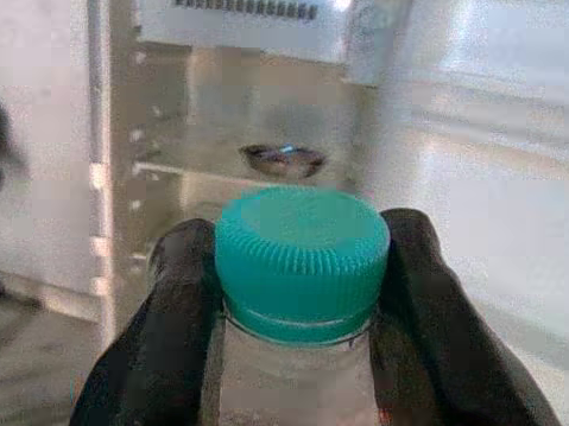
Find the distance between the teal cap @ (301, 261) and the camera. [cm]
7
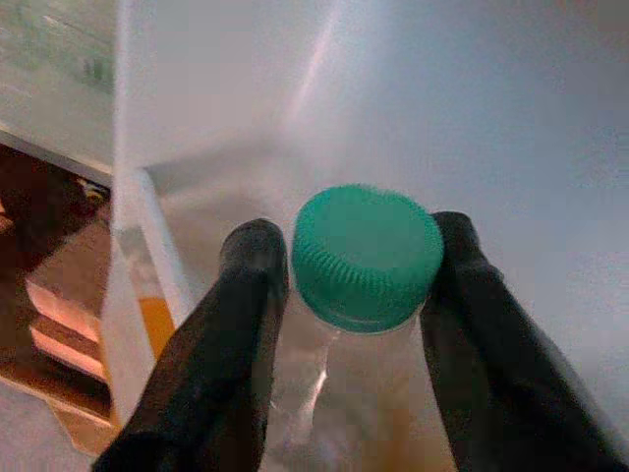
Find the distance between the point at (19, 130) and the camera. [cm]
35
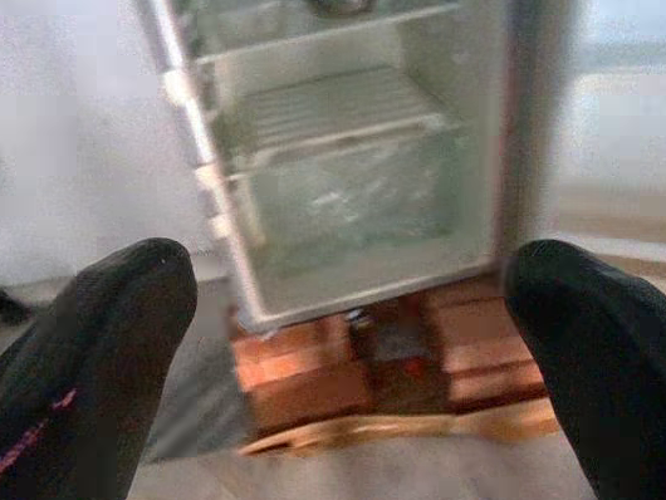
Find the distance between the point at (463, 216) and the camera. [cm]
87
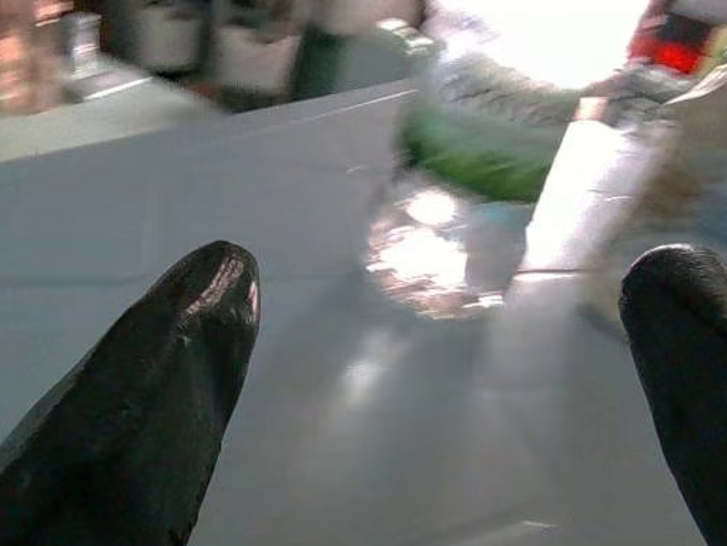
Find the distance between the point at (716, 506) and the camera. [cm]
7
